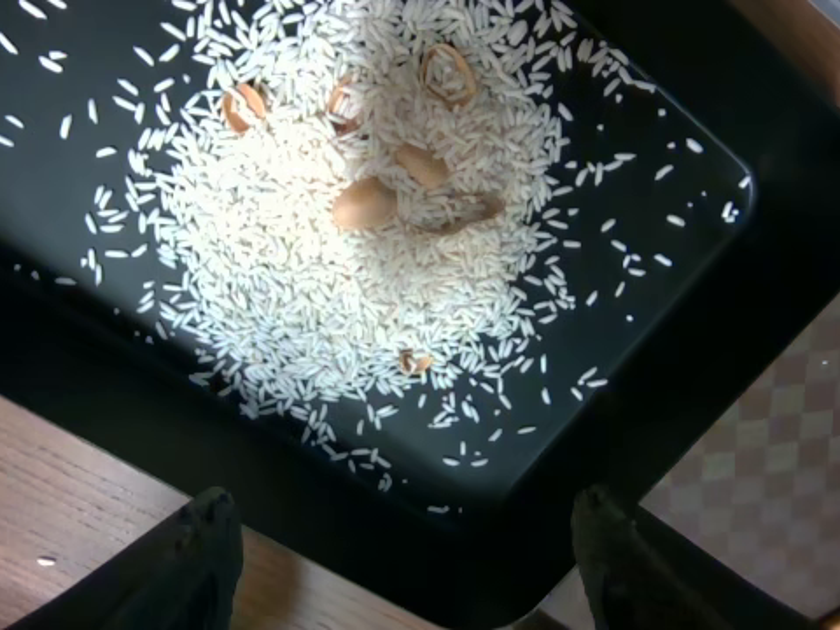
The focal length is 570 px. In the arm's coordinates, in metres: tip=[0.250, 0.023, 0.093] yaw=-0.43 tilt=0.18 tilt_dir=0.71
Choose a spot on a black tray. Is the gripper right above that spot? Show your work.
Black tray: at (32, 335)
Going straight down, the gripper lands at: (379, 330)
Offset right in the image ≈ -0.105 m
Offset up in the image ≈ 0.004 m
Image right, in the arm's axes = (cos(yaw), sin(yaw)) = (cos(-0.43), sin(-0.43)) = (0.909, -0.417)
Image up, in the arm's axes = (-sin(yaw), cos(yaw)) = (0.417, 0.909)
Move = offset right × image right + offset up × image up = -0.105 × (0.909, -0.417) + 0.004 × (0.417, 0.909) = (-0.094, 0.047) m
New position = tip + move = (0.250, 0.023) + (-0.094, 0.047) = (0.156, 0.070) m
Distance to move = √((-0.094)² + 0.047²) = 0.105 m
Lined up (within 0.02 m)? 0.105 ≥ 0.02, so no
